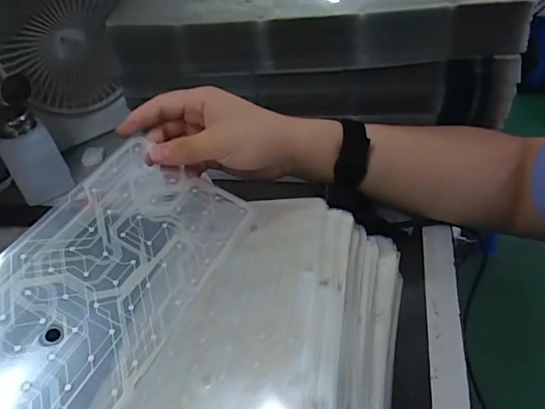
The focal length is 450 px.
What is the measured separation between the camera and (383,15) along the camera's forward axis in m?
0.438

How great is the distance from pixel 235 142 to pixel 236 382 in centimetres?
18.7

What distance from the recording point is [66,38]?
0.554 meters

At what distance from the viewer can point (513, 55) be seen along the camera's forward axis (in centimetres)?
43.5

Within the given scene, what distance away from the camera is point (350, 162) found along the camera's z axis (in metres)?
0.394

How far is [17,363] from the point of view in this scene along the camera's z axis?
271 mm

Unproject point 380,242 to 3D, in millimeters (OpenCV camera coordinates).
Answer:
(96, 34, 394)

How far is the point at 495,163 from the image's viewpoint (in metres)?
0.401

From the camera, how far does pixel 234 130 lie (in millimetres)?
378

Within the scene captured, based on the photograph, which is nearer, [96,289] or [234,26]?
[96,289]

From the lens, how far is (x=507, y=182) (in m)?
0.397

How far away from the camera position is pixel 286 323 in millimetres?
297

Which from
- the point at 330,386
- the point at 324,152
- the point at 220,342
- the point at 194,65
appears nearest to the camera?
the point at 330,386

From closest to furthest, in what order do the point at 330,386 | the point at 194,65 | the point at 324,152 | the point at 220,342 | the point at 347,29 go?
the point at 330,386
the point at 220,342
the point at 324,152
the point at 347,29
the point at 194,65

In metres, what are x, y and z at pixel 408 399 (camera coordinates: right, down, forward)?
(0.094, 0.135, 0.309)

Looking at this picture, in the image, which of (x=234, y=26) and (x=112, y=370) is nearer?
(x=112, y=370)

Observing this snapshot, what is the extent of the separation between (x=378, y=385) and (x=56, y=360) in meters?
0.201

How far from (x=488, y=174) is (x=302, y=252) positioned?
0.198 meters

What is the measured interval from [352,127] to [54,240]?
0.257m

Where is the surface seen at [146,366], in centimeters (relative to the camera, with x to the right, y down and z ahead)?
(-7.6, 9.9, 28.4)

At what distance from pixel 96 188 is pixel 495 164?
34.2cm

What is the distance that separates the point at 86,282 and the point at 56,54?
36.7 centimetres
